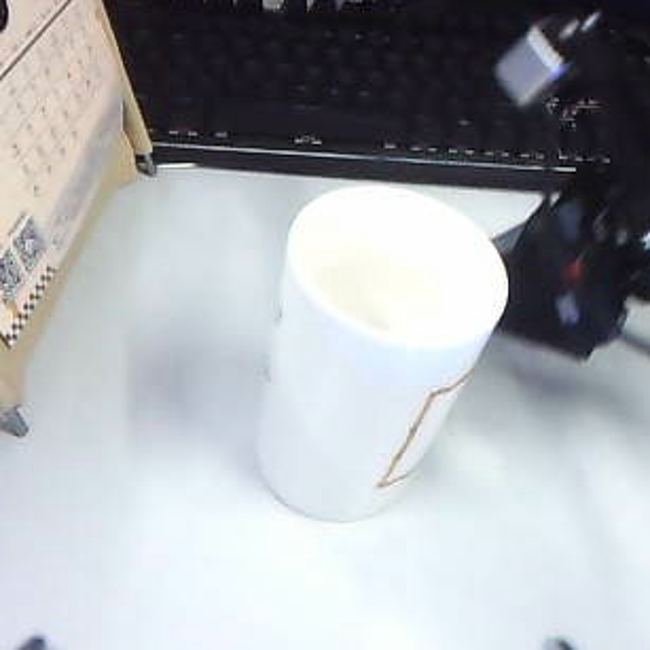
Query: How wide is the white cup where the fingers would close on it in mm?
Result: 73
Query: Give an estimate of the overall length of the white cup. Measure in mm.
Result: 138
Query: The white cup and the black keyboard located at (299,85): which one is nearer to the camera?
Result: white cup
